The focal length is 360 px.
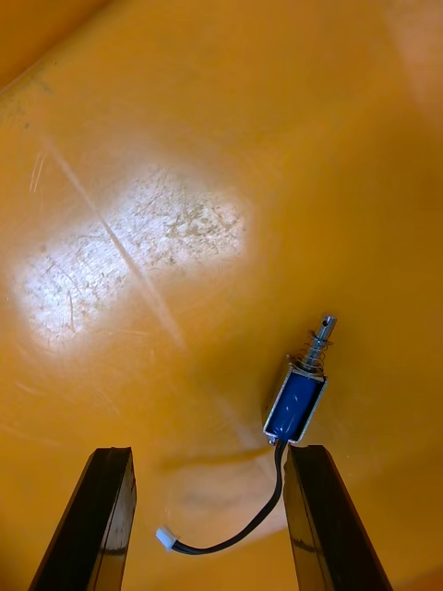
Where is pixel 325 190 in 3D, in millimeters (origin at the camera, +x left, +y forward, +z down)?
(-42, 134, -36)

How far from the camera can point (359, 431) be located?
0.151m

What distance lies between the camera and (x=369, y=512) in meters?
0.157

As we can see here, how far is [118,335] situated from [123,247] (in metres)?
0.037

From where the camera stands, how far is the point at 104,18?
0.130m

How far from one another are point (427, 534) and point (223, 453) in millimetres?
96

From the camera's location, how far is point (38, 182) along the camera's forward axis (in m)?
0.142

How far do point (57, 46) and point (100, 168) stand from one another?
0.151 ft

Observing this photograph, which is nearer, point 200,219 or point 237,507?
point 200,219

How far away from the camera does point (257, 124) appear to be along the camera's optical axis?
13.2 centimetres

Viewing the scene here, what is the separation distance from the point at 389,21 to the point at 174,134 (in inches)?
3.25

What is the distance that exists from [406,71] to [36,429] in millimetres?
206

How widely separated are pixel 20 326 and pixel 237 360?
0.093 m

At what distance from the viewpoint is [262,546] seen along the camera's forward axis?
16.5 centimetres

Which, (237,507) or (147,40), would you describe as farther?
(237,507)

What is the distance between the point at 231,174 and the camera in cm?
13.6

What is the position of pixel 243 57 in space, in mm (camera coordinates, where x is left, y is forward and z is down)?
(-11, 128, -82)

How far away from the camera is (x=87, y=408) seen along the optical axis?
0.520ft

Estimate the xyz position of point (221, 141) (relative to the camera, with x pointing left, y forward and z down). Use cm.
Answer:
(-0.3, 13.4, -5.4)

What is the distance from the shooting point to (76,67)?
0.438 feet

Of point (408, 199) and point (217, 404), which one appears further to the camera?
point (217, 404)
